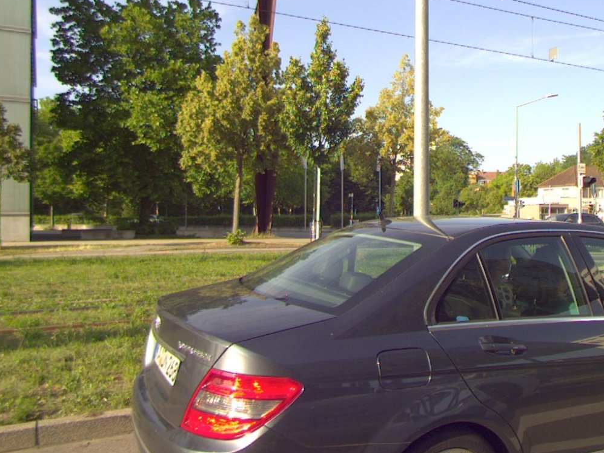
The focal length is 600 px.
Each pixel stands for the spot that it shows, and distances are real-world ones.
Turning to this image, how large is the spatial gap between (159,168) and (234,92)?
12.4 meters

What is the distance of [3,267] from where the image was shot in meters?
14.3

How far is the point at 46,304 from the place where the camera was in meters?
9.20

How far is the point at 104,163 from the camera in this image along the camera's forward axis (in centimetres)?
3706

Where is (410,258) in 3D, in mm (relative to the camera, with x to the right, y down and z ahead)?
(456, 127, 2453)

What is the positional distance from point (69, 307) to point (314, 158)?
30.5ft

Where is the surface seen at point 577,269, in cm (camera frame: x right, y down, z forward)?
(137, 21, 282)

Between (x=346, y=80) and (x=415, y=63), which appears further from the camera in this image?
(x=346, y=80)

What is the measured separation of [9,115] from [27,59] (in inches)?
123

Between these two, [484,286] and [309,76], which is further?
[309,76]

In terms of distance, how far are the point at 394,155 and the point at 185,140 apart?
1204 centimetres

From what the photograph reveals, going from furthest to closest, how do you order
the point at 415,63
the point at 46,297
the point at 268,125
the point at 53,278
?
the point at 268,125 > the point at 53,278 > the point at 46,297 > the point at 415,63

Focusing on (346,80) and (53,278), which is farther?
(346,80)

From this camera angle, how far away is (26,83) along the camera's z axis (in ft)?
112

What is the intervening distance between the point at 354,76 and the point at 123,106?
2571cm

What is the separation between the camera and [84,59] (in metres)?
39.8

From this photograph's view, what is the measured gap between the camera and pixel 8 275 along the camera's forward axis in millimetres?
12812

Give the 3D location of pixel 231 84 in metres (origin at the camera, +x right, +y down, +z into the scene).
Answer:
(-3.32, -6.59, 29.16)

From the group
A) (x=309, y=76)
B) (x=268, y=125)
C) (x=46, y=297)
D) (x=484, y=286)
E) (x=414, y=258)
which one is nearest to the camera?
(x=414, y=258)

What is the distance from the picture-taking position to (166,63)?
1440 inches

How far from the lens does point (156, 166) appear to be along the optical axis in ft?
132

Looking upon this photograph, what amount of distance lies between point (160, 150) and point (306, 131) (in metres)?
24.1

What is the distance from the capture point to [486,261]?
368 cm
